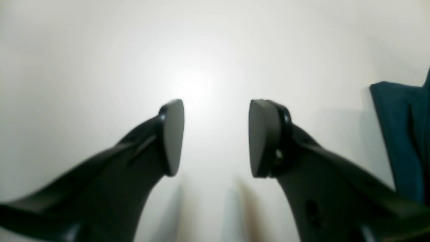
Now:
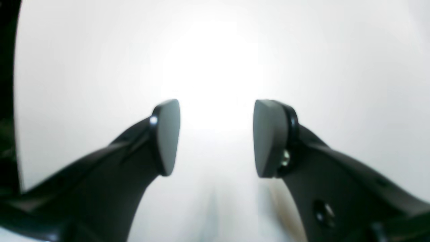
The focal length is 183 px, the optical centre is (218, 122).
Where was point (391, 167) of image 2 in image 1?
hidden
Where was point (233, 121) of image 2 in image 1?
[151, 59]
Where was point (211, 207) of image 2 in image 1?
[80, 131]
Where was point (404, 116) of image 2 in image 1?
[309, 107]
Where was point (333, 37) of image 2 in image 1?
[273, 26]
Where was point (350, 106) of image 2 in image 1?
[265, 83]
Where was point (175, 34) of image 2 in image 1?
out of view
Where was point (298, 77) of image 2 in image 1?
[230, 45]
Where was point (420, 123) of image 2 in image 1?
[321, 118]
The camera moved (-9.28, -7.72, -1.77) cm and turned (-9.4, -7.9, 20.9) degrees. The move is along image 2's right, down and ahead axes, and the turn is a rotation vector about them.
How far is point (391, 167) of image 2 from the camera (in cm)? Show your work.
Match in image 1: hidden, so can't triangulate
Depth by eye ≈ 18.6 cm
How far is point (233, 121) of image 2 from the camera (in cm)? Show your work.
Match in image 1: (151, 59)
Lens distortion: small
Corrected for the turn = (151, 59) rotated by (9.4, 7.9, -20.9) degrees = (152, 53)
Shift in x = 152 - 233 = -81 px
Pixels from centre = 152 - 218 = -66 px
Depth = (focal length * move right - pixels from centre * move ahead) / shift = (183 * (-9.28) - (-66) * (-1.77)) / (-81) = (-1698.24 - 116.82) / (-81) = -1815.06 / (-81) = 22.4 cm
